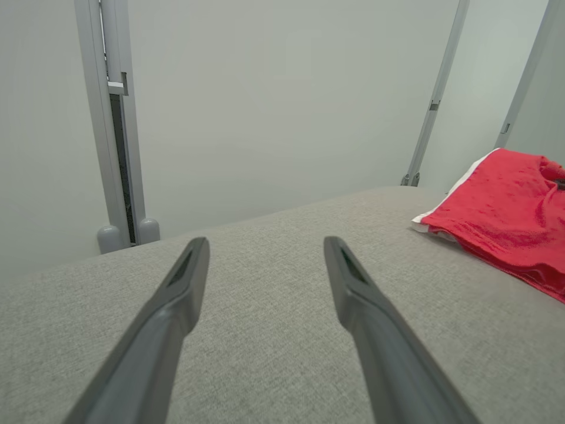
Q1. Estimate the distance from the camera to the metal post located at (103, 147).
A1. 47.6 cm

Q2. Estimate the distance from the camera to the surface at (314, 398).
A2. 14.6 cm

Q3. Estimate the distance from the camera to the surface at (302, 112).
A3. 71.5 cm

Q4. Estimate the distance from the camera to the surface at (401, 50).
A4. 85.3 cm

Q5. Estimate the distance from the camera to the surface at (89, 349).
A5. 15.7 cm

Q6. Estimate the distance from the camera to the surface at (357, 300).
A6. 7.8 cm

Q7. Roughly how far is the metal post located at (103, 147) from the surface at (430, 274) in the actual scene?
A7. 51.4 cm

